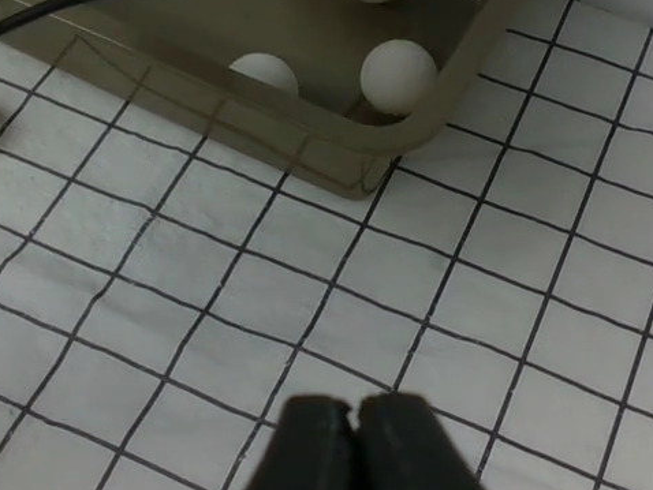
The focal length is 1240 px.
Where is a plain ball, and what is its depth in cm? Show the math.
Pixel: (399, 71)
Edges: (370, 104), (422, 47)
Span in the image = √((422 − 370)² + (104 − 47)²) = 77 px
Actual span ≈ 4.0 cm
Distance from the camera = focal length × actual span / span in the image = 1240 × 4.0 / 77 = 64.4 cm
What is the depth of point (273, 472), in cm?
9.7
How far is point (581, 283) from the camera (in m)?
0.604
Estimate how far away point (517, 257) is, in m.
0.613
